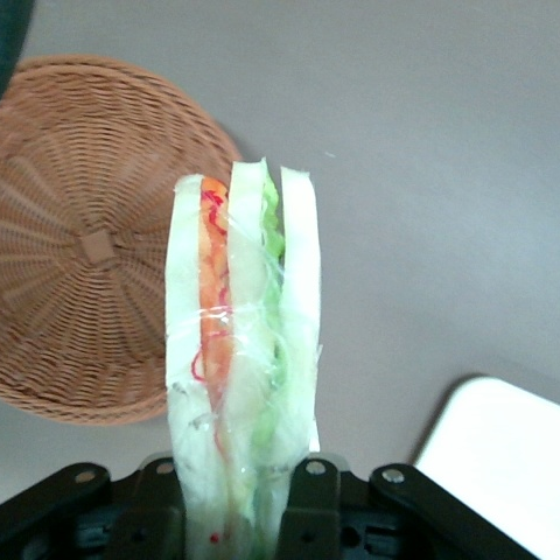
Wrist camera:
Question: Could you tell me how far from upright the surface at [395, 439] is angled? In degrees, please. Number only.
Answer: 90

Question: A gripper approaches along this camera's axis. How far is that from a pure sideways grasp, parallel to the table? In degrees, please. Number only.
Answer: 81

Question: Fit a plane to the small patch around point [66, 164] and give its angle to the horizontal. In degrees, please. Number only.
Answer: 1

